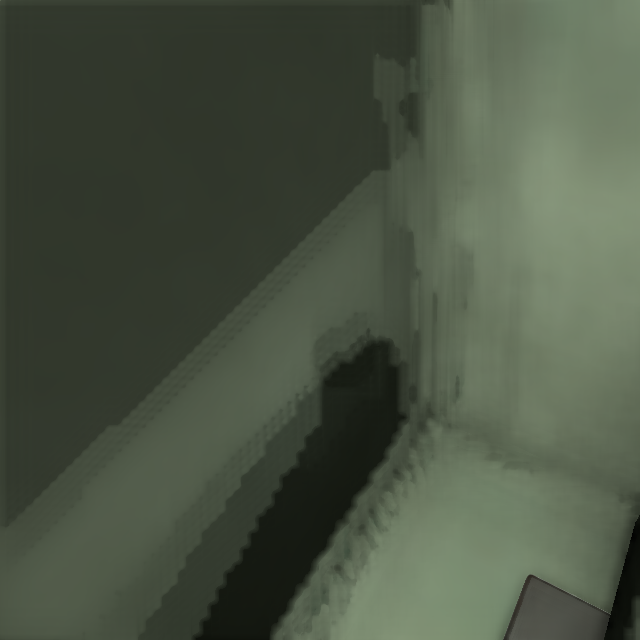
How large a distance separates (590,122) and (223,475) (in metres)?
0.153

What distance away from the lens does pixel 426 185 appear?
209 mm

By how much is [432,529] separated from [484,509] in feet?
0.097

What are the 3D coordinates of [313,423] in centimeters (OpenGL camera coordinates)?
(-0.2, -3.6, -20.0)

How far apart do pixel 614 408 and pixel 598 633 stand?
0.100m

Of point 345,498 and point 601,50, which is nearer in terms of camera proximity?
point 601,50

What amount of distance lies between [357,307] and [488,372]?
109 mm

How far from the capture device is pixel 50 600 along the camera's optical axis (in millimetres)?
117

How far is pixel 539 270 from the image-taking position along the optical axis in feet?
0.729

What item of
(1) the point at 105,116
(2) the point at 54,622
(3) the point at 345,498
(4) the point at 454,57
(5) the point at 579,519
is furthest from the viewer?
(5) the point at 579,519

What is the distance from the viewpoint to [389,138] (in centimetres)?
17.7

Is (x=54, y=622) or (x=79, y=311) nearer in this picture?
(x=79, y=311)

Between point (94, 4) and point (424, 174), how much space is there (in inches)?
5.52

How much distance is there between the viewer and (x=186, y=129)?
0.106m

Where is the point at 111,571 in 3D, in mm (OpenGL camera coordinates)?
(-48, -58, -131)

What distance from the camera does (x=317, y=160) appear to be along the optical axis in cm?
14.7

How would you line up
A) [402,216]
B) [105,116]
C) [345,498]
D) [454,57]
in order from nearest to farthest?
[105,116] → [454,57] → [402,216] → [345,498]

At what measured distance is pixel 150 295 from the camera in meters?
0.112

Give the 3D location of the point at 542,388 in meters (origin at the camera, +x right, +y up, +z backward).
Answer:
(0.104, -0.032, -0.266)

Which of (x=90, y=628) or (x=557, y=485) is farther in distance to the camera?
(x=557, y=485)

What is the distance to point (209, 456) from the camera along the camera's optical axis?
150 mm

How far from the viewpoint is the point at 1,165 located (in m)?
0.080

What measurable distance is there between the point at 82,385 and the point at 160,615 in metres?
0.085
